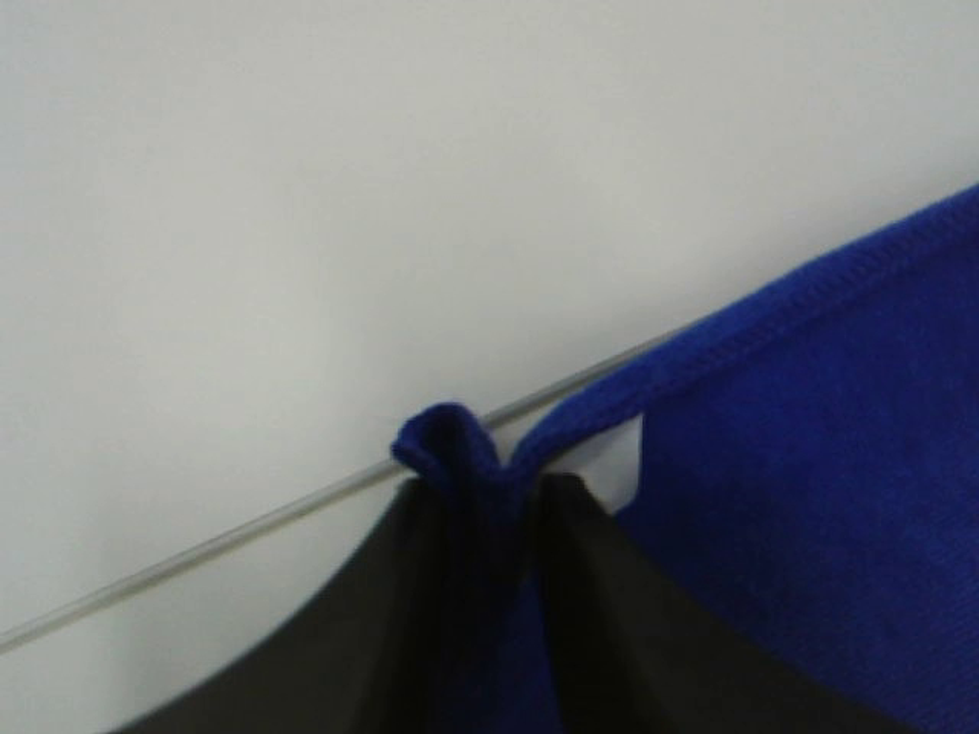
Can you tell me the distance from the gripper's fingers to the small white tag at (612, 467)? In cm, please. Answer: 3.7
